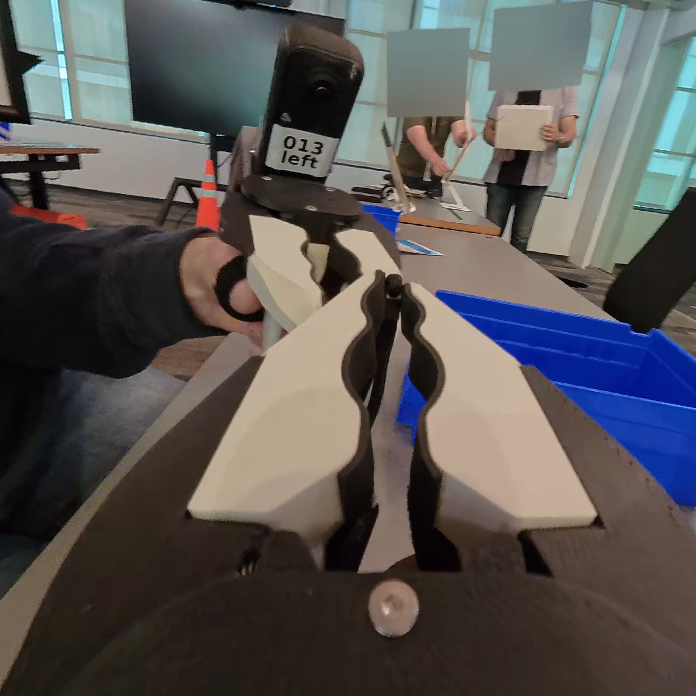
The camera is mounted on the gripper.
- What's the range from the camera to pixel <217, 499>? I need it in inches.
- 2.7 in or so.
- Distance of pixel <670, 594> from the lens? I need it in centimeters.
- I'd say 5.3 cm.
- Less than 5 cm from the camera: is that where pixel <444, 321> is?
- No
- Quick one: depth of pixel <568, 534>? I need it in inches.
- 2.4 in.
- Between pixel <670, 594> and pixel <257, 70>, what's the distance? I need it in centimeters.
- Around 401.5 cm.
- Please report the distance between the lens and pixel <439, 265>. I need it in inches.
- That's 45.0 in.
